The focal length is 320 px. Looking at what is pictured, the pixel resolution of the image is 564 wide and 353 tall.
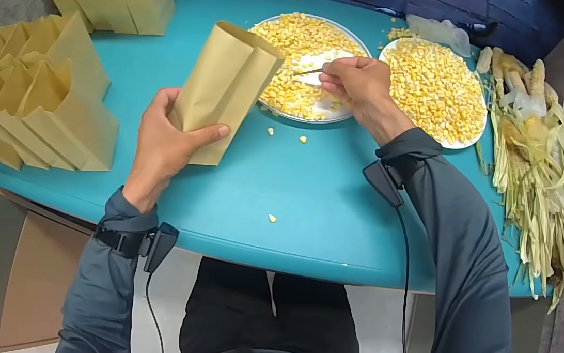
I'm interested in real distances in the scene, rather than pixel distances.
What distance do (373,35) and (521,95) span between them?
35.6 centimetres

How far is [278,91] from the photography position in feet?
1.667

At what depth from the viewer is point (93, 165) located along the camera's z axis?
430mm

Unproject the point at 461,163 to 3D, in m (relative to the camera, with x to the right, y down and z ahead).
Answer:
(0.337, -0.020, 0.523)

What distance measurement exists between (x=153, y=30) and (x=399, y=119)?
0.479 meters

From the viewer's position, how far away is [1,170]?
0.421 metres

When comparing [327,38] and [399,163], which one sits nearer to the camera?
[399,163]

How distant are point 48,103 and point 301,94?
39.5 cm

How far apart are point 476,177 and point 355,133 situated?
25.4 cm

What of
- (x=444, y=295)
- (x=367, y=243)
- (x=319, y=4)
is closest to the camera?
(x=444, y=295)

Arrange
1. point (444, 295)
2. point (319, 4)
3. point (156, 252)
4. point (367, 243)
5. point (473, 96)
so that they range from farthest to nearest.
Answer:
point (319, 4), point (473, 96), point (367, 243), point (156, 252), point (444, 295)

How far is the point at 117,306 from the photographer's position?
0.345 m

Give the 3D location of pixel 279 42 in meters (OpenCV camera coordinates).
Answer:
(-0.001, -0.241, 0.538)

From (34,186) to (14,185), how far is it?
0.049 m

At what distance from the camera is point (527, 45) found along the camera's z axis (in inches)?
22.03

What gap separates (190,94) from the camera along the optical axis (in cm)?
37.2

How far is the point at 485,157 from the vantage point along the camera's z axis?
524mm

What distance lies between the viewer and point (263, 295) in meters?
0.640

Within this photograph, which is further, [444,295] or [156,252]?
[156,252]

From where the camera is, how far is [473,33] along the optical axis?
0.614 m

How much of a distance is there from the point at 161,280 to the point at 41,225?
0.507 metres

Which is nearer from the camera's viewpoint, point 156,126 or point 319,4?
point 156,126

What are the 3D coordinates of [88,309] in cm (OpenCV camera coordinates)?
(-23.5, 17.1, 31.7)
